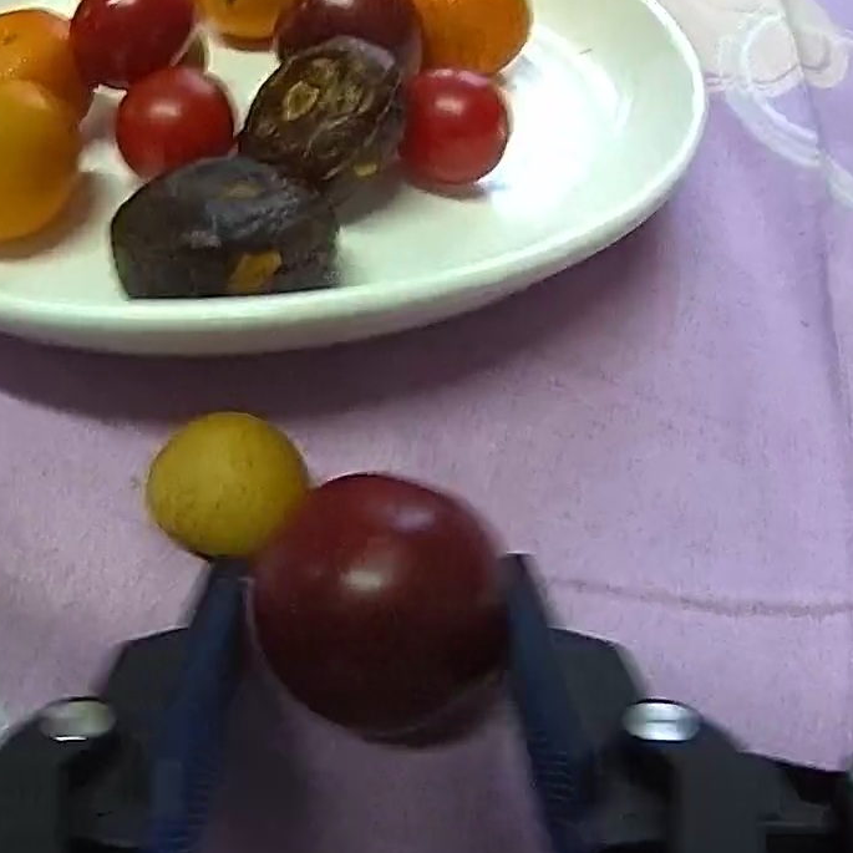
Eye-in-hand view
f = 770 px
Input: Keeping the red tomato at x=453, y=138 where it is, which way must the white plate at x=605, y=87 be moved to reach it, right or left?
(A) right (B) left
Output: (B)
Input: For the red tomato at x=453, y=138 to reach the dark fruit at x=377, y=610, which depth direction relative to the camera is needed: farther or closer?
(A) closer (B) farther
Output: (A)
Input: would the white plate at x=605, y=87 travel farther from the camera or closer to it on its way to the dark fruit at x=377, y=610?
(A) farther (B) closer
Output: (B)
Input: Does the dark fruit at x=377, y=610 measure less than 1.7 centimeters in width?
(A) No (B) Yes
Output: (A)
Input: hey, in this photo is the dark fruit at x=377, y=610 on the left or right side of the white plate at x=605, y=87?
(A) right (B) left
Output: (B)
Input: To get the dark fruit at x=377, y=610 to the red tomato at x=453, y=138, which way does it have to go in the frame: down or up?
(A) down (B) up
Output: (B)
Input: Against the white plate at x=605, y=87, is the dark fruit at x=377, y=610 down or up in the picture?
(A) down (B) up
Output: (A)
